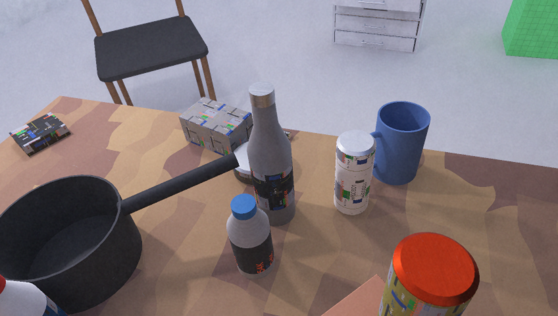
### Can you tell how far the bottle at (x=250, y=237) is from the camera, in mm? Write numbers in words.
four hundred forty-two millimetres

### How far away does the can at (x=353, y=171) sit from the point where this was shot, in mm? Write numbers in words.
five hundred millimetres

### which is deeper pixel (x=161, y=59) or the mug at (x=399, y=144)
pixel (x=161, y=59)

